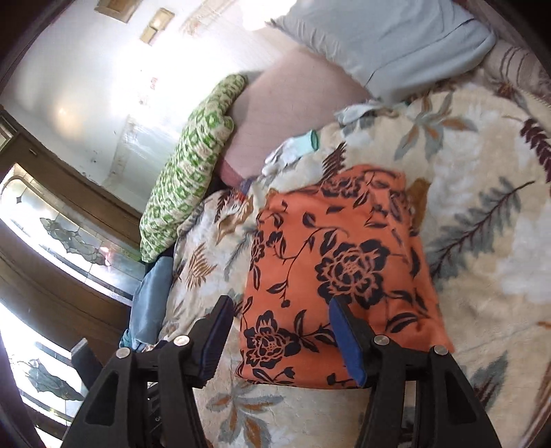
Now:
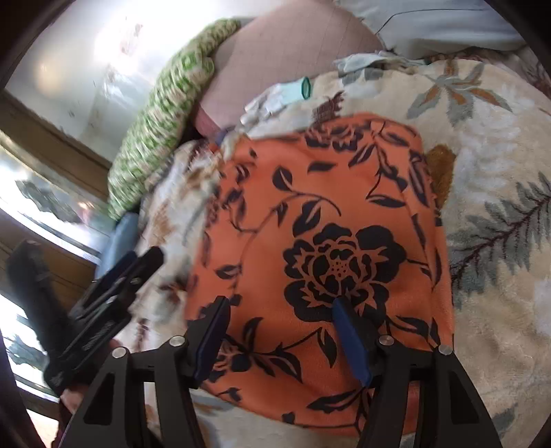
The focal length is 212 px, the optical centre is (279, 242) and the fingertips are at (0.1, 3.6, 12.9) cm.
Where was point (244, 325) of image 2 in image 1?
[294, 318]
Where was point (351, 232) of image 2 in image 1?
[356, 245]
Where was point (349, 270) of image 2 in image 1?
[357, 267]
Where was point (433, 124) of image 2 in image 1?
[413, 161]
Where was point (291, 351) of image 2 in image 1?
[327, 327]
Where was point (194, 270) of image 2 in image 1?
[248, 294]
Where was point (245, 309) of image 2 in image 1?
[293, 307]
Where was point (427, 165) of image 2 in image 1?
[407, 196]
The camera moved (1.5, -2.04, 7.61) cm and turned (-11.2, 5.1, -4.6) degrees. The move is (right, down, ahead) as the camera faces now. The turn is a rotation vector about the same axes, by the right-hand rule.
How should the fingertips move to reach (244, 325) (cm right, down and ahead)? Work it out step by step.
Match in image 1: (294, 318)
Lens distortion: small
With the camera's turn undone = (294, 318) rotated by (11.2, -5.1, 4.6) degrees = (271, 274)
Disparity in y = 274 - 325 = -51 px
Pixels from centre = 274 - 242 = 32 px
Depth = (focal length * move down - pixels from centre * move ahead) / disparity = (212 * (-2.04) - 32 * 7.61) / (-51) = (-432.48 - 243.52) / (-51) = -676 / (-51) = 13.3 cm
Right of the camera: about -2.4 cm
Down from the camera: about 5.6 cm
Offset = (right, down, depth) - fingertips = (-2.4, 5.6, 13.3) - (0.1, 3.6, 12.9) = (-2.5, 2.0, 0.4) cm
Between the fingers? no
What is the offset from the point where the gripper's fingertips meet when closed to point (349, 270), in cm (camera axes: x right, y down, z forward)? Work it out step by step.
Match in image 1: (357, 267)
Lens distortion: too large to triangulate
Depth: about 11.2 cm
Right of the camera: about 3.8 cm
Down from the camera: about 1.6 cm
Offset = (right, down, depth) - fingertips = (3.8, 1.6, 11.2) - (0.1, 3.6, 12.9) = (3.7, -2.0, -1.7) cm
Between the fingers? no
